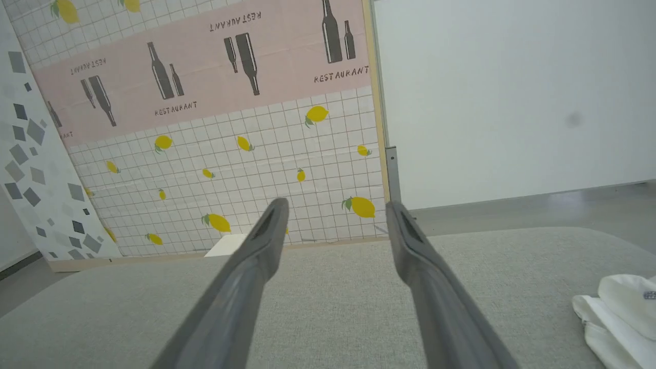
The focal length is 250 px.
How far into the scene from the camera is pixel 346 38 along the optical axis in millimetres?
758

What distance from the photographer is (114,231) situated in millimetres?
1145

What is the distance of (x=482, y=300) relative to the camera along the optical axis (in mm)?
267

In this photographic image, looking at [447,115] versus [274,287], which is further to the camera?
[447,115]

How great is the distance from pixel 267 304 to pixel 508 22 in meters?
1.098

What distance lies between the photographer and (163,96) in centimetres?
88.3

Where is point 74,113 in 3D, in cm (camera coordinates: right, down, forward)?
(-100.0, -27.7, 95.0)

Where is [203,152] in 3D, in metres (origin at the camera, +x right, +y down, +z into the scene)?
(-0.467, -0.113, 0.941)

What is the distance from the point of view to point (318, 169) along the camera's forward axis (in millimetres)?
903

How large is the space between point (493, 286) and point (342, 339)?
0.181 meters

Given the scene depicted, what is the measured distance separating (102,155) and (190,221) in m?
0.443

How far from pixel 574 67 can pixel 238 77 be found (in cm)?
115.7

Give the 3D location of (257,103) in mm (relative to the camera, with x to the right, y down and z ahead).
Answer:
(-240, -272, 854)

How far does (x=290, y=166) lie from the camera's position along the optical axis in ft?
2.999

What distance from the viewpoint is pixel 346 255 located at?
15.85 inches

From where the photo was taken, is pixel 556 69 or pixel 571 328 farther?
pixel 556 69

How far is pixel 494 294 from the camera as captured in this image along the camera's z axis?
27.3 cm

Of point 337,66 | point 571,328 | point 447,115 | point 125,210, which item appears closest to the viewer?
point 571,328

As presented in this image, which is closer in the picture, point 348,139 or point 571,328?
point 571,328

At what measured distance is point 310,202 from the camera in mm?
951

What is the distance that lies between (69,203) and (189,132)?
29.94 inches

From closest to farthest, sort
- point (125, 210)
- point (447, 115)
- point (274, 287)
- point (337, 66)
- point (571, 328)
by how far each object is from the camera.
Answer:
point (571, 328) → point (274, 287) → point (337, 66) → point (447, 115) → point (125, 210)

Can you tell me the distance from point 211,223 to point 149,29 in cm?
72.9
